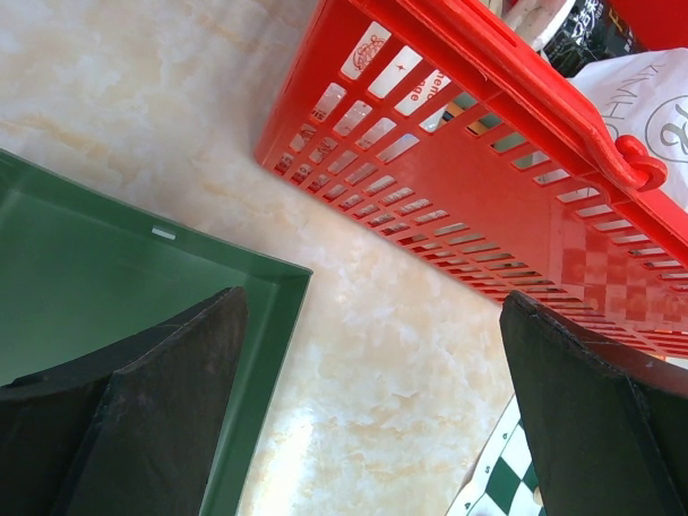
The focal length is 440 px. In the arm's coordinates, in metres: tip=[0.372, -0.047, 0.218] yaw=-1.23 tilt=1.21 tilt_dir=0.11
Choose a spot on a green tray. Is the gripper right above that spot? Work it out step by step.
Green tray: pixel (96, 269)
Where the gripper would land: (227, 337)
Offset right in the image ≈ -0.087 m
Offset up in the image ≈ 0.039 m
Image right, in the arm's axes = (cos(yaw), sin(yaw)) = (cos(-1.23), sin(-1.23)) = (0.334, -0.942)
Image up, in the arm's axes = (-sin(yaw), cos(yaw)) = (0.942, 0.334)
Move = offset right × image right + offset up × image up = -0.087 × (0.334, -0.942) + 0.039 × (0.942, 0.334) = (0.008, 0.095) m
Target = tip + move = (0.372, -0.047) + (0.008, 0.095) = (0.380, 0.048) m
Distance to move = √(0.008² + 0.095²) = 0.095 m
Lined up (within 0.02 m)? 0.095 ≥ 0.02, so no
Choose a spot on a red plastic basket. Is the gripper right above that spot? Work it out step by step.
Red plastic basket: pixel (574, 230)
Where the gripper would land: (227, 337)
Offset right in the image ≈ 0.145 m
Offset up in the image ≈ 0.054 m
Image right, in the arm's axes = (cos(yaw), sin(yaw)) = (cos(-1.23), sin(-1.23)) = (0.334, -0.942)
Image up, in the arm's axes = (-sin(yaw), cos(yaw)) = (0.942, 0.334)
Move = offset right × image right + offset up × image up = 0.145 × (0.334, -0.942) + 0.054 × (0.942, 0.334) = (0.099, -0.119) m
Target = tip + move = (0.372, -0.047) + (0.099, -0.119) = (0.471, -0.166) m
Distance to move = √(0.099² + (-0.119)²) = 0.155 m
Lined up (within 0.02 m)? 0.155 ≥ 0.02, so no
